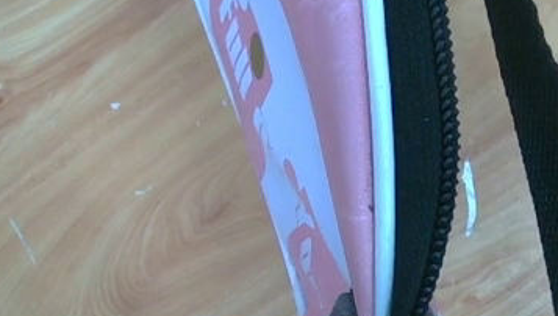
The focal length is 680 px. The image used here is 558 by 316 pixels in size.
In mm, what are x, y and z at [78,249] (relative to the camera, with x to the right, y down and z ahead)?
(-85, 41, 308)

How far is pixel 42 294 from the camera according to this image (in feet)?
1.006

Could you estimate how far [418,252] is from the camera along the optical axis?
0.316ft

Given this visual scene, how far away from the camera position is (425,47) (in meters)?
0.098

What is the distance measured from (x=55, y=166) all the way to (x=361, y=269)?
23.8 cm

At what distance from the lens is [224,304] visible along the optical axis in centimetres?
29.7

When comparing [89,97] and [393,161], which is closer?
[393,161]

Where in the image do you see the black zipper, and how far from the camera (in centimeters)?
(424, 88), 9.8 centimeters

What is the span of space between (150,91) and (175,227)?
0.201 ft

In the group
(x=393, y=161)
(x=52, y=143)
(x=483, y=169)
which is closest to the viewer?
(x=393, y=161)

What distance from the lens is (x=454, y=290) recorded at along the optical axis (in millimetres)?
286

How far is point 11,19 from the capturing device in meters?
0.328

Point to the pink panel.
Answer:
[269,55]

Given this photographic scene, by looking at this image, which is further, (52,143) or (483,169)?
(52,143)

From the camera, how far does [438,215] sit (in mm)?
97

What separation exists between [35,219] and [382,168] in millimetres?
247

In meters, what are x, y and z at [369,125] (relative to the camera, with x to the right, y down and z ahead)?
(0.014, -0.005, 0.102)

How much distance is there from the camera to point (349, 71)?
106 millimetres

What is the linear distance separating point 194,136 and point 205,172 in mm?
17
